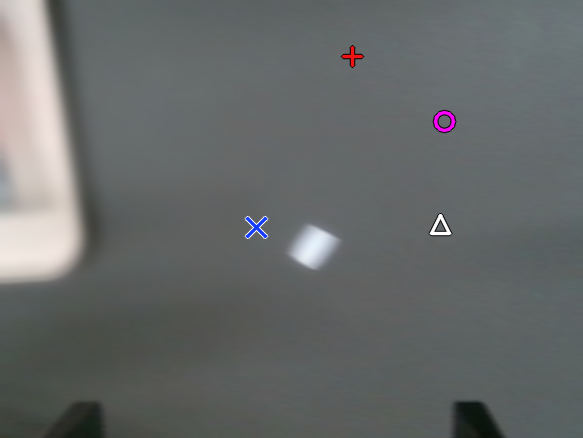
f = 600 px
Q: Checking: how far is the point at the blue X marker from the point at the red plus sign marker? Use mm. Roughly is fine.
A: Around 136 millimeters
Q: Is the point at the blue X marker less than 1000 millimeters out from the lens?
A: Yes
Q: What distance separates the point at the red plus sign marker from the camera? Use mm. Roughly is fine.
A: Around 397 millimeters
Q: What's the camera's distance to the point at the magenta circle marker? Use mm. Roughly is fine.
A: Around 408 millimeters
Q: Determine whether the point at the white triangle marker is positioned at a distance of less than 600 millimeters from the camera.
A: Yes
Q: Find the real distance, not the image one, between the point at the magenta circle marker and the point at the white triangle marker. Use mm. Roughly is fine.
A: Around 74 millimeters
